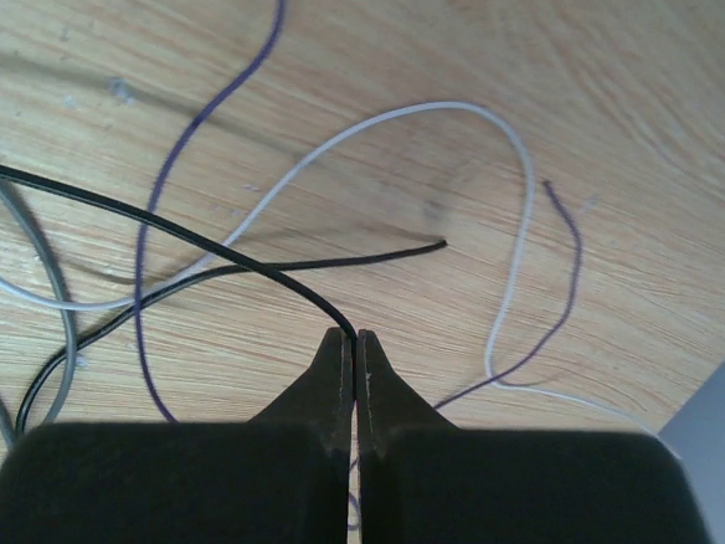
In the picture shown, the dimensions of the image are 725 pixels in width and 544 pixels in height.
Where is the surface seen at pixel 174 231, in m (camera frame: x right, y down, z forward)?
(-0.053, -0.011, 0.139)

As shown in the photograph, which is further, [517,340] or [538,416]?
[538,416]

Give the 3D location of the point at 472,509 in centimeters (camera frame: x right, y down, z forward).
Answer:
(0.7, 1.5, 3.0)

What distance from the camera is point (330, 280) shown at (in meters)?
0.17

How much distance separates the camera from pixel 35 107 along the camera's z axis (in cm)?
11.3

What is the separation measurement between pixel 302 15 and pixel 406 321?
0.12 meters

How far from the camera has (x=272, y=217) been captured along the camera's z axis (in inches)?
5.92

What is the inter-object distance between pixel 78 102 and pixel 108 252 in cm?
4.1

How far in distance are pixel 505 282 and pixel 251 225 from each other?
11.3 centimetres

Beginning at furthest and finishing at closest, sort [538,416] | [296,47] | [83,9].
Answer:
1. [538,416]
2. [296,47]
3. [83,9]

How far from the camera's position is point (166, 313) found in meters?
0.15

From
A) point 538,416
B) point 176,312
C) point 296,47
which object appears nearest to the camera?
point 296,47

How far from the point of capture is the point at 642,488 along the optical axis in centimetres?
3.1

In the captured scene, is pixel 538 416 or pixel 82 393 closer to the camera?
pixel 82 393

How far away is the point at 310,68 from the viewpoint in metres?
0.13

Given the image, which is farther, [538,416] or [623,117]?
[538,416]

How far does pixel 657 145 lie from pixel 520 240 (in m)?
0.07

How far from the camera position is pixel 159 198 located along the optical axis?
0.441 feet

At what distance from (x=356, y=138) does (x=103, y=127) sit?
0.222 ft

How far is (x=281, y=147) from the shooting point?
5.51 inches

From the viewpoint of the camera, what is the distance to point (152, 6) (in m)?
0.11

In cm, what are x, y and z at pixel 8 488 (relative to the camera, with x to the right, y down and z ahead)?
(-2.3, 1.4, 3.1)

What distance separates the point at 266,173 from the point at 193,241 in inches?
1.15
